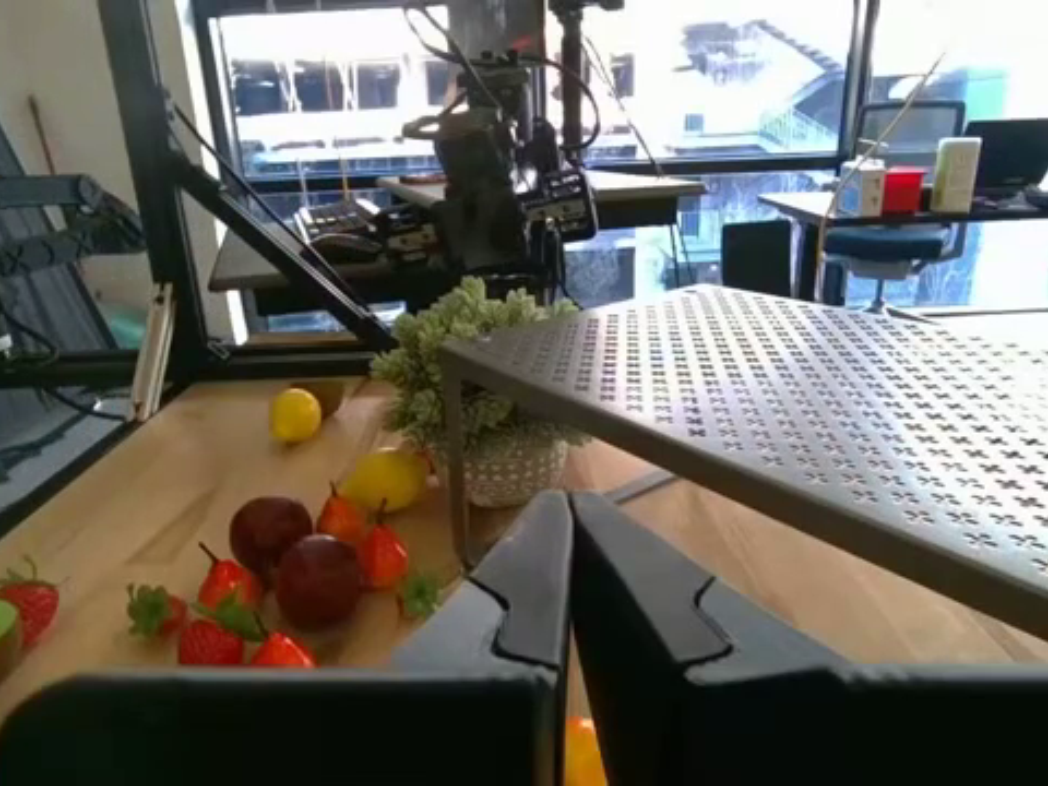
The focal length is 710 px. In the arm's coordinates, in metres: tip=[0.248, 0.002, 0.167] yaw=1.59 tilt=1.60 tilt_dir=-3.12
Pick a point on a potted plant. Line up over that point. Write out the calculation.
Potted plant: at (518, 444)
Going straight down, the gripper lands at: (584, 771)
Gap right in the picture ≈ -0.012 m
Gap up in the picture ≈ 0.310 m
Picture right, in the arm's axes = (cos(yaw), sin(yaw)) = (cos(1.59), sin(1.59)) = (-0.019, 1.000)
Picture up, in the arm's axes = (-sin(yaw), cos(yaw)) = (-1.000, -0.019)
Move = gap right * picture right + gap up * picture up = -0.012 * (-0.019, 1.000) + 0.310 * (-1.000, -0.019) = (-0.310, -0.018) m
Target = tip + move = (0.248, 0.002) + (-0.310, -0.018) = (-0.062, -0.016) m
Distance to move = sqrt((-0.310)^2 + (-0.018)^2) = 0.311 m
Lined up to begin with (within 0.02 m)? 0.311 >= 0.02, so no
